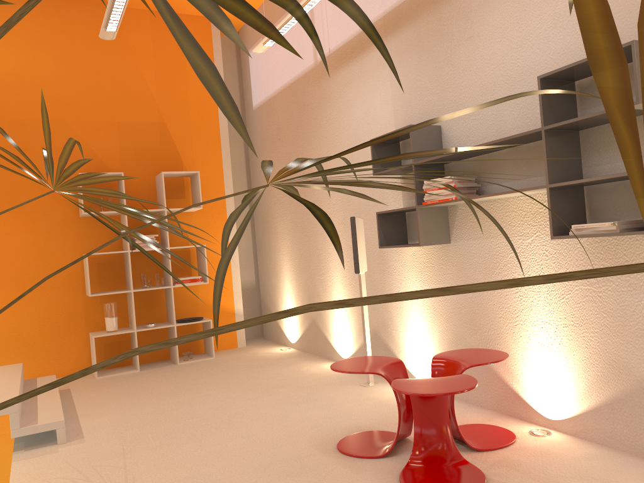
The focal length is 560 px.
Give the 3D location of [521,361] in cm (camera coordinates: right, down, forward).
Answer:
(116, 70, 324)

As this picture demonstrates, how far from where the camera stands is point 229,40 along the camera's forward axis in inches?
279

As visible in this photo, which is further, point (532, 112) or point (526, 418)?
point (526, 418)

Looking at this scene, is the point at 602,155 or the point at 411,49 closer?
the point at 602,155

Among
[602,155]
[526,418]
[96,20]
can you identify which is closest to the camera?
[602,155]

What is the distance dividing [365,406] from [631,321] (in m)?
1.81

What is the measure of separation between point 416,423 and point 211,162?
14.5ft

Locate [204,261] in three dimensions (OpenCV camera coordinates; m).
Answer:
(-1.26, 0.21, 5.97)

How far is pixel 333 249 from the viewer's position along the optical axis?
17.0 feet

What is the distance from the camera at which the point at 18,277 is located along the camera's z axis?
5467 millimetres

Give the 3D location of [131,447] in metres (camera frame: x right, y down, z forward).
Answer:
(-1.15, 1.24, 3.36)

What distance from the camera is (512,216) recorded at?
322cm

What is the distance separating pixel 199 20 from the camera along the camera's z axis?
641 centimetres

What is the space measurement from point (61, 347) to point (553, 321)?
185 inches

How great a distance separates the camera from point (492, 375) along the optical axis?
3.45 meters

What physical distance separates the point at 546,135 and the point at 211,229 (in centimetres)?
439

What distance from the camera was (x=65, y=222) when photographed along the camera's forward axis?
18.6 feet

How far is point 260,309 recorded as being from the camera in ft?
23.4

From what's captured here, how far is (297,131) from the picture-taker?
5655mm

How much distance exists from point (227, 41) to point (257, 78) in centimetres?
97

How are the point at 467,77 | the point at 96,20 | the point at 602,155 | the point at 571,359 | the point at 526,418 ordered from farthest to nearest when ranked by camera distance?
the point at 96,20, the point at 467,77, the point at 526,418, the point at 571,359, the point at 602,155

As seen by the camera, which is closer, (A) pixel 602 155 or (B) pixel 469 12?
(A) pixel 602 155

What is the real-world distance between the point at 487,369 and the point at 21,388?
330 cm
